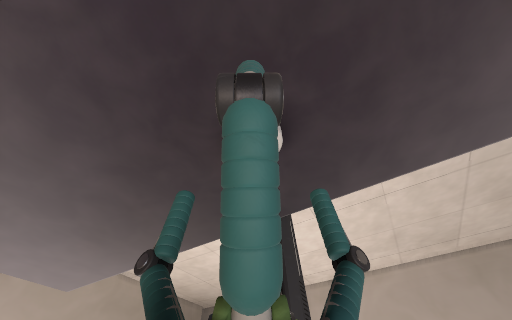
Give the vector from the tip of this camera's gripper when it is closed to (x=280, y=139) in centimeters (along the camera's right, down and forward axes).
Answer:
(2.5, -2.2, 4.5)

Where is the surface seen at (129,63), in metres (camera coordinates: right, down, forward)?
(-0.095, -0.072, 0.149)

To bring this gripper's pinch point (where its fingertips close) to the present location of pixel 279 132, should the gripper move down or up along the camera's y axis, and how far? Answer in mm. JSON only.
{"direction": "up", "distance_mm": 27}

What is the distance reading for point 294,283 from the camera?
56.5 centimetres

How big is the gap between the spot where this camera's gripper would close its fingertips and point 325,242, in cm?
6.6

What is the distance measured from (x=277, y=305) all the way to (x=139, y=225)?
0.298m

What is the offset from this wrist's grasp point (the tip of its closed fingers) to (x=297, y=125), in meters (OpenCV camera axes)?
(0.041, -0.035, 0.053)

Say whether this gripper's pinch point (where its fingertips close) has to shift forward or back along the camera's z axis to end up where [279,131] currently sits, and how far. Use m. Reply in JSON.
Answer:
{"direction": "forward", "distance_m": 0.040}

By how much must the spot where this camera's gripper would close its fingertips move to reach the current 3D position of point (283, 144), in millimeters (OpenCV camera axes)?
(30, -19, 66)

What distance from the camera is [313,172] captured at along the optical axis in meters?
0.224

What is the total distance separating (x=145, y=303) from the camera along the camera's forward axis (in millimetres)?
89

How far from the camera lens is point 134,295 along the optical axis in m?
2.117

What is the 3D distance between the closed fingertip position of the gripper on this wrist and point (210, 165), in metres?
0.093

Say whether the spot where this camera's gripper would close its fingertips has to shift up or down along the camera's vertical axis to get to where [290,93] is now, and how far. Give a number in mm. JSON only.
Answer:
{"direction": "up", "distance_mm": 59}

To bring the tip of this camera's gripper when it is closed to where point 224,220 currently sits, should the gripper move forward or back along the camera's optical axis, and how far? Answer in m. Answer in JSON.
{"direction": "back", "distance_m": 0.091}

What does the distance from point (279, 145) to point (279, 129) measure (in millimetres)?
15

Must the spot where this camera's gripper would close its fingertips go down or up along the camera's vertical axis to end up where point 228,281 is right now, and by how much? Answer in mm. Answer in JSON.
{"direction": "down", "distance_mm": 20}

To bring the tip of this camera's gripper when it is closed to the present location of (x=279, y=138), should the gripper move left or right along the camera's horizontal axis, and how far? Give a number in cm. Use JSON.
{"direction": "right", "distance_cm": 2.4}

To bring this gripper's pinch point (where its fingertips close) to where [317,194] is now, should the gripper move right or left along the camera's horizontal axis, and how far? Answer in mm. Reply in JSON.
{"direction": "right", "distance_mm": 47}
